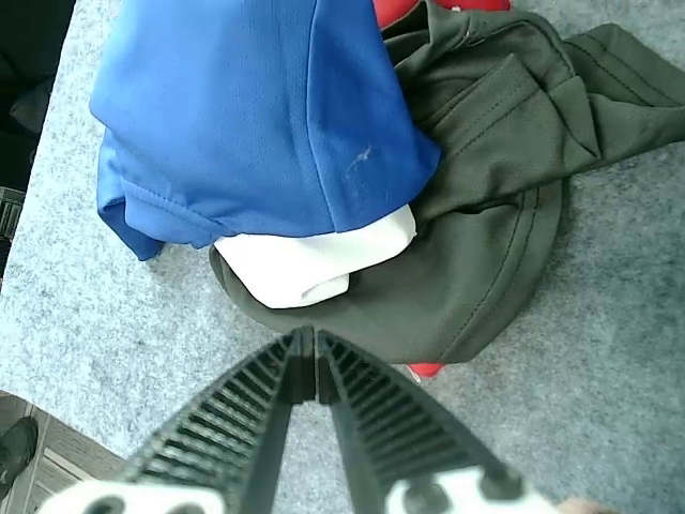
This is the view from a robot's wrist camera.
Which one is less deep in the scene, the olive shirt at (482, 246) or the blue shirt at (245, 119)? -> the blue shirt
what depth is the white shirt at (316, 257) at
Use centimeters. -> 21.8 centimeters
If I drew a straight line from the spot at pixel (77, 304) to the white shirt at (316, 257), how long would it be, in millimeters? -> 236 millimeters
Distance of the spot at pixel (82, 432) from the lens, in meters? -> 0.343 meters
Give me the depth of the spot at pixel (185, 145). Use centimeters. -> 19.1 centimeters
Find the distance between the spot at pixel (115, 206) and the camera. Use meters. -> 0.283 meters
